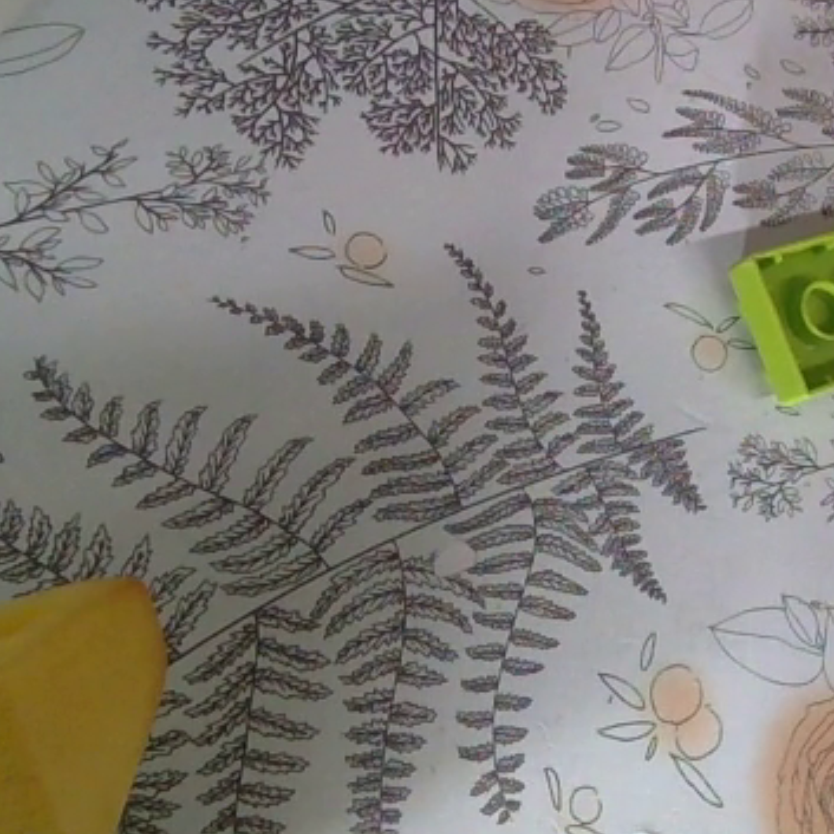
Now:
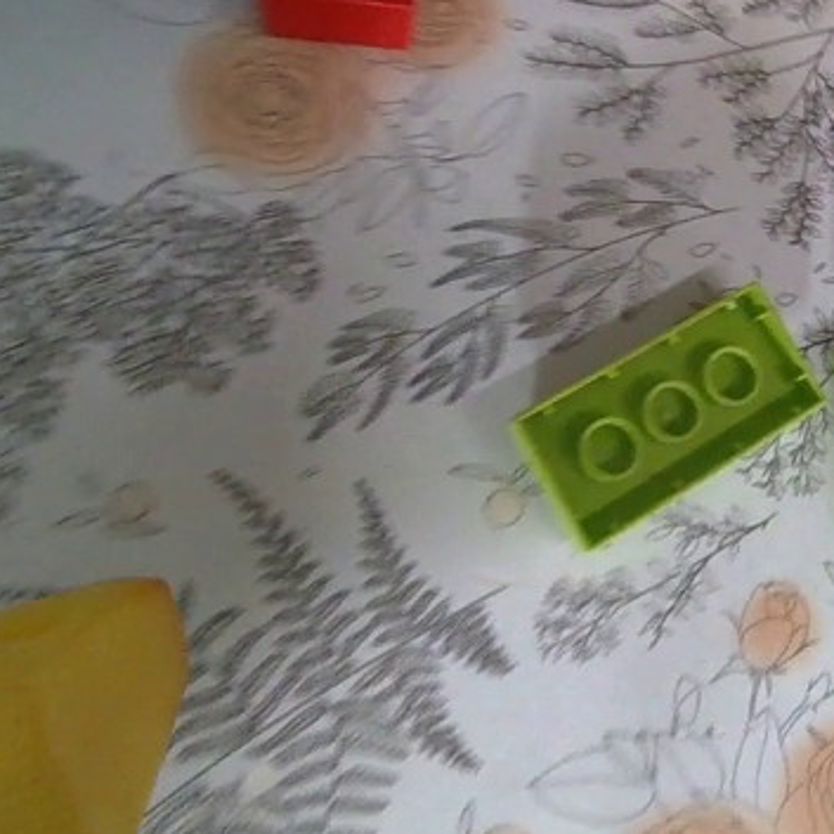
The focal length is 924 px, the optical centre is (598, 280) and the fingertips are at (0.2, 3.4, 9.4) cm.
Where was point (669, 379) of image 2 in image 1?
out of view
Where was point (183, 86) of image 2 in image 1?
out of view
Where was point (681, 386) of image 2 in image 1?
out of view
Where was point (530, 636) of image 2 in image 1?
[723, 481]
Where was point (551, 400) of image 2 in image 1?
[778, 251]
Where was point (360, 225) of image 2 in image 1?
[605, 64]
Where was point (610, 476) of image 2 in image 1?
[826, 335]
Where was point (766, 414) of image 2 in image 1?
out of view
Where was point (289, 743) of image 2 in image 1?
[488, 527]
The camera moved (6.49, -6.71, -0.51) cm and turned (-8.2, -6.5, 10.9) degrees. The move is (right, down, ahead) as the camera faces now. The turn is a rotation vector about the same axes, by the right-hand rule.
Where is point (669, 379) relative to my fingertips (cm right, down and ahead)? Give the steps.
Same point in image 1: out of view, so can't triangulate
Estimated depth ≈ 20.2 cm
Right of the camera = (x − centre x) × depth ÷ focal length = (669 − 598) × 20.2 ÷ 924 = 1.6 cm
Down from the camera = (y − centre y) × depth ÷ focal length = (379 − 280) × 20.2 ÷ 924 = 2.2 cm
Offset = (right, down, depth) − fingertips = (1.6, 2.2, 20.2) − (0.2, 3.4, 9.4) = (1.4, -1.2, 10.8) cm
Would the fingertips close on that exact spot? no
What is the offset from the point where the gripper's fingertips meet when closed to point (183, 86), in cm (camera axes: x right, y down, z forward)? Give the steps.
Same point in image 1: out of view, so can't triangulate
Estimated depth ≈ 20.1 cm
Right of the camera = (x − centre x) × depth ÷ focal length = (183 − 598) × 20.1 ÷ 924 = -9.0 cm
Down from the camera = (y − centre y) × depth ÷ focal length = (86 − 280) × 20.1 ÷ 924 = -4.2 cm
Offset = (right, down, depth) − fingertips = (-9.0, -4.2, 20.1) − (0.2, 3.4, 9.4) = (-9.2, -7.6, 10.7) cm
Would the fingertips close on that exact spot? no
